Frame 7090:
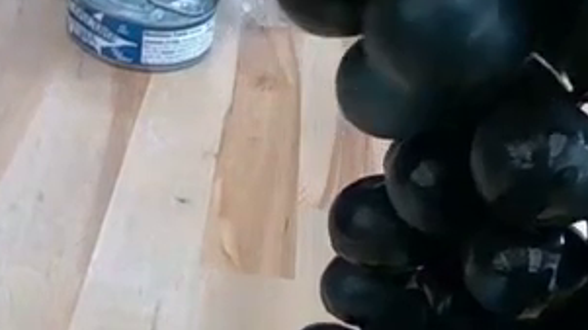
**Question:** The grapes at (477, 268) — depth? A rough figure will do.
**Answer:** around 90 mm

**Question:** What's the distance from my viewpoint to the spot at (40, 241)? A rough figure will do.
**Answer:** around 280 mm

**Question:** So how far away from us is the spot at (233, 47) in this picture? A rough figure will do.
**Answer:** around 419 mm

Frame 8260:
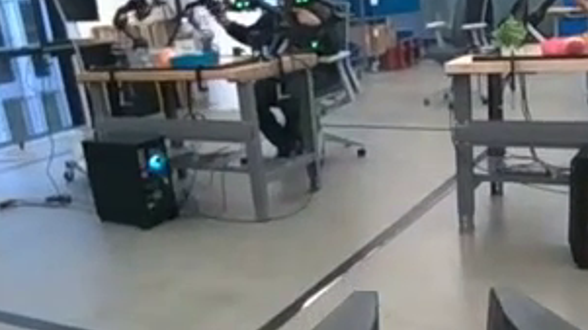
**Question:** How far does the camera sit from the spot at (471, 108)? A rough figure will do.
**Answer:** around 3063 mm

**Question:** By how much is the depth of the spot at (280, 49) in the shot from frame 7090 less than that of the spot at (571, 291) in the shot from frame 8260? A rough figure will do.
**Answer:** 1913 mm

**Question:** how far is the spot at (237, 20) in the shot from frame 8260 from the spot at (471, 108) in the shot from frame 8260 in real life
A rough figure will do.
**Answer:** around 1419 mm

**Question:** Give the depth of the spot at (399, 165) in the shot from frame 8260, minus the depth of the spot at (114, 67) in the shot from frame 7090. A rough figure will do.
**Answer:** 3934 mm

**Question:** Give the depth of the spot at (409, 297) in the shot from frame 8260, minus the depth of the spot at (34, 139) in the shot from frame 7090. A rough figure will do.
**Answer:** 2170 mm

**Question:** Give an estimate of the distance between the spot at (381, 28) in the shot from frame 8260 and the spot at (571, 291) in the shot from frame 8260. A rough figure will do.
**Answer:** around 3617 mm

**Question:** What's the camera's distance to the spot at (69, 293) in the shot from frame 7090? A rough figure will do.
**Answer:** around 264 mm

